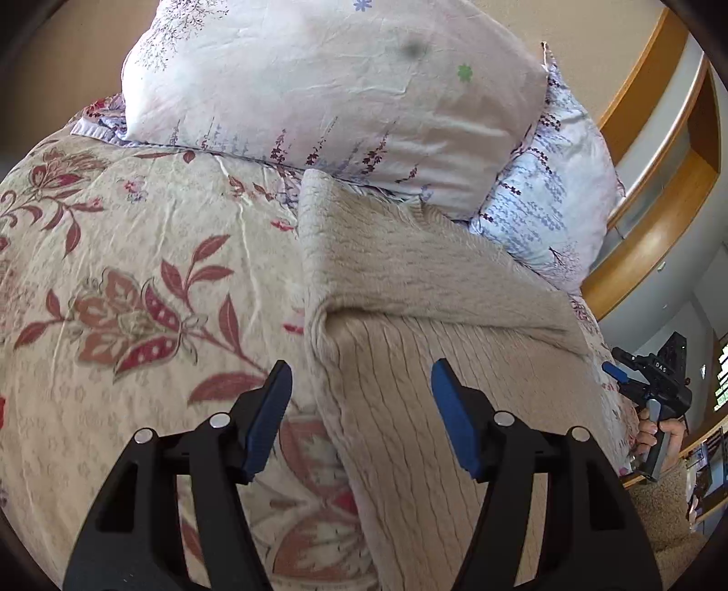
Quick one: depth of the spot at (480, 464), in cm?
6.2 centimeters
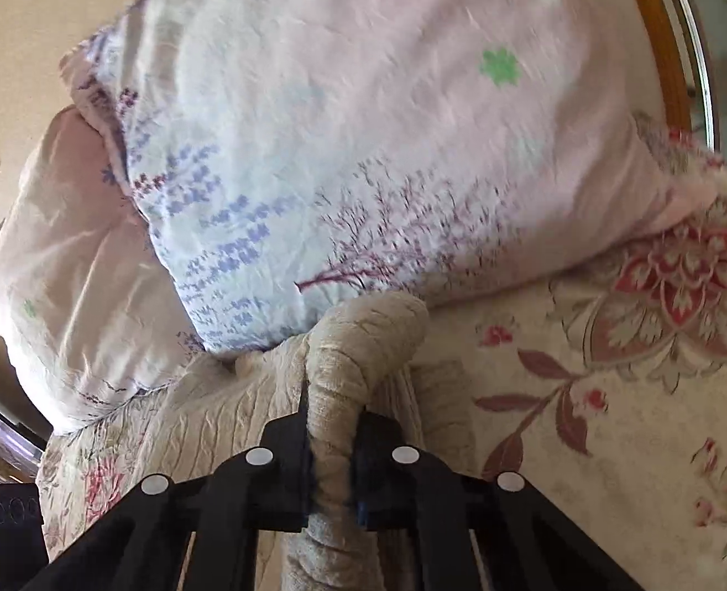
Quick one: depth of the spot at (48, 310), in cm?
26.4 centimeters
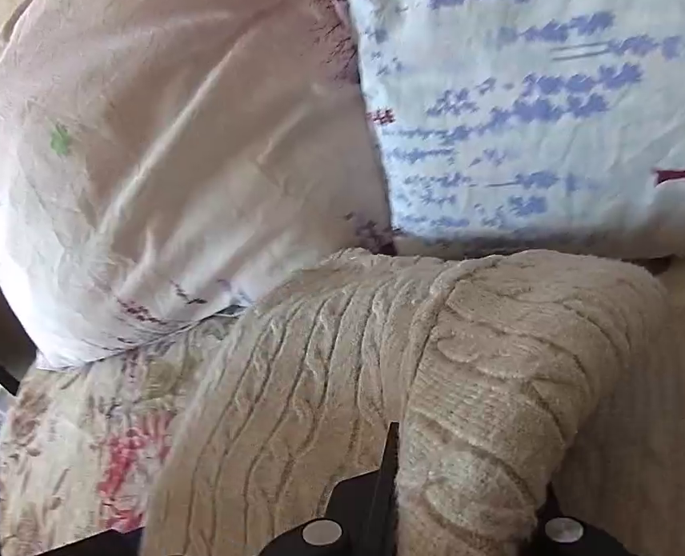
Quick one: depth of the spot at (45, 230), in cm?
34.6 centimeters
